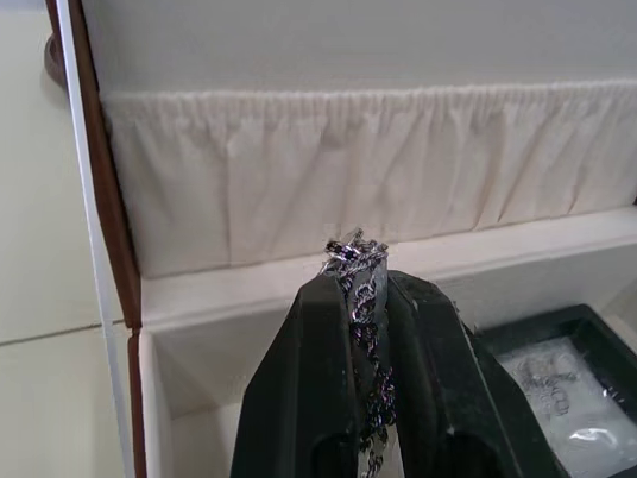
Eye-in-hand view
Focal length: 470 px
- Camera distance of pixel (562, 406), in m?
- 0.179 m.
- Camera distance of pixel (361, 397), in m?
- 0.086 m.
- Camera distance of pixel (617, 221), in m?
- 0.208 m.
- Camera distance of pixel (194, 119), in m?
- 0.136 m.
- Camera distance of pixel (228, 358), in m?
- 0.161 m.
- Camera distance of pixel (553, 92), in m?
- 0.174 m.
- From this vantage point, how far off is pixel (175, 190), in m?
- Estimated at 0.145 m.
